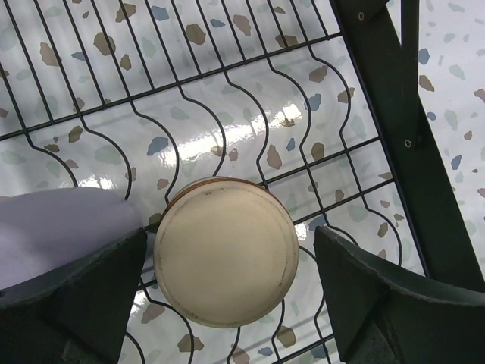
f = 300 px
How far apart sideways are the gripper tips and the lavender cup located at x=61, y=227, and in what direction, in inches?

It comes to 2.5 in to the left.

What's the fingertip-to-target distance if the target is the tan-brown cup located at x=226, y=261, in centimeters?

Roughly 2.4 cm.

